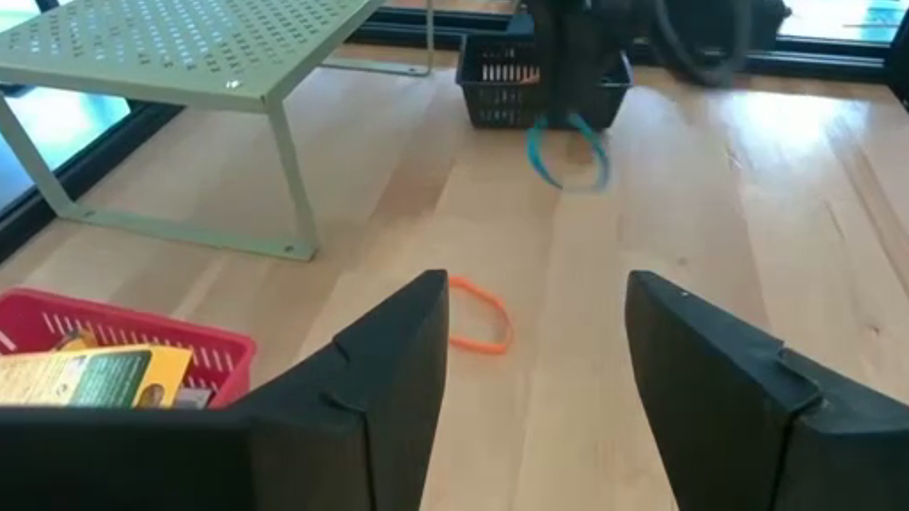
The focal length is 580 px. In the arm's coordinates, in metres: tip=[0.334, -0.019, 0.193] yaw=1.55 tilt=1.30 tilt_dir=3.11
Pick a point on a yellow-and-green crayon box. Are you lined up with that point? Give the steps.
Yellow-and-green crayon box: at (87, 375)
Where the gripper would land if it went straight down: below the picture
Offset right in the picture ~ -0.188 m
Offset up in the picture ~ 0.086 m
Picture right, in the arm's axes = (cos(yaw), sin(yaw)) = (cos(1.55), sin(1.55)) = (0.021, 1.000)
Picture up, in the arm's axes = (-sin(yaw), cos(yaw)) = (-1.000, 0.021)
Move = offset right * picture right + offset up * picture up = -0.188 * (0.021, 1.000) + 0.086 * (-1.000, 0.021) = (-0.090, -0.186) m
Target = tip + move = (0.334, -0.019) + (-0.090, -0.186) = (0.244, -0.205) m
Length of the move = sqrt((-0.090)**2 + (-0.186)**2) = 0.207 m
Lined up (within 0.02 m)? 0.207 >= 0.02, so no
